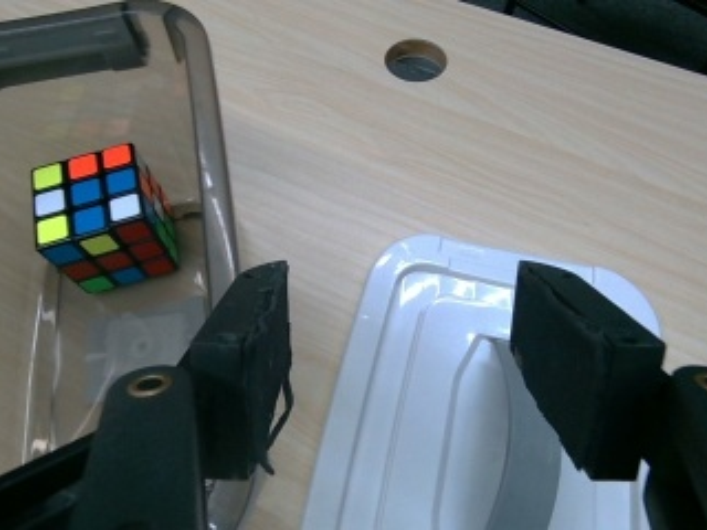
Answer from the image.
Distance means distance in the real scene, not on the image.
The segment joining the spot at (438, 109) and the spot at (376, 89) has a length of 5.1 centimetres.
Between the spot at (56, 177) and the spot at (652, 374), the distance is 28.8 centimetres.
The spot at (418, 356) appears at a camera distance of 27.2 centimetres.
The depth of the spot at (553, 347) is 8.1 centimetres.
The spot at (566, 263) has a depth from the camera of 29.2 centimetres.
